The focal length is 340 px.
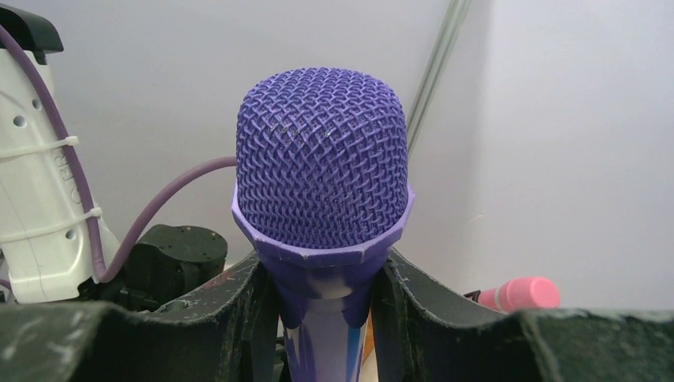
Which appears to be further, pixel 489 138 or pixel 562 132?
pixel 489 138

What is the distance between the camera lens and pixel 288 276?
0.092m

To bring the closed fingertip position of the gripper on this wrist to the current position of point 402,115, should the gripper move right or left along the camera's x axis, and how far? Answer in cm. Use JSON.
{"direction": "right", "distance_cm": 2.0}

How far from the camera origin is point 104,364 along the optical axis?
0.111 feet

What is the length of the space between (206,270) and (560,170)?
612 millimetres

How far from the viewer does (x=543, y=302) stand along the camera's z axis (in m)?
0.365

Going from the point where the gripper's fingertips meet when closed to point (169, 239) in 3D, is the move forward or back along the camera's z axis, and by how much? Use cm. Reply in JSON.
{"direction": "forward", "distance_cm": 12.9}

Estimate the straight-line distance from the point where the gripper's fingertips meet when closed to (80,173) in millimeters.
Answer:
233

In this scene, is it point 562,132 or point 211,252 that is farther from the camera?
point 562,132

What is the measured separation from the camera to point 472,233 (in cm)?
73.8

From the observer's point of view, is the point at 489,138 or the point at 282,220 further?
the point at 489,138

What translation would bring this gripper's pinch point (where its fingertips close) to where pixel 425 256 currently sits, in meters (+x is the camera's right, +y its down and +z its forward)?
(0.219, 0.133, 0.685)

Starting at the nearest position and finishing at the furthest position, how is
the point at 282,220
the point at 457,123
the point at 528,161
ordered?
the point at 282,220, the point at 528,161, the point at 457,123

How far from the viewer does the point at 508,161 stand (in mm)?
686

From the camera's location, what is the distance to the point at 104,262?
10.98 inches

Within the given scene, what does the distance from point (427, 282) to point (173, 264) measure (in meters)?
0.227

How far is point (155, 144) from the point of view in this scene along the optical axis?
1.979 feet

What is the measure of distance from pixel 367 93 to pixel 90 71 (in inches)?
23.56

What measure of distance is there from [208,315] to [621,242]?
25.97 inches

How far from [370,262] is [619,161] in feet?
2.069

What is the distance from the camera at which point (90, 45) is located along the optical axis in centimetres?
50.2

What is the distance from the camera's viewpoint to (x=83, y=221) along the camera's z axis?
266 mm

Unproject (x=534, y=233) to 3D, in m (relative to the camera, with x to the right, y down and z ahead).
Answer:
(0.367, 0.075, 0.634)

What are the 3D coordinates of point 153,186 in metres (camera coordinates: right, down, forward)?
(-0.341, -0.013, 0.632)

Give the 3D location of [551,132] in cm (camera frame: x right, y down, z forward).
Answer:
(39.2, -11.1, 62.2)

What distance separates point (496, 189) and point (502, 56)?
27.6cm

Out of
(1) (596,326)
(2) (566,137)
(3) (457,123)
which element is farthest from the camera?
(3) (457,123)
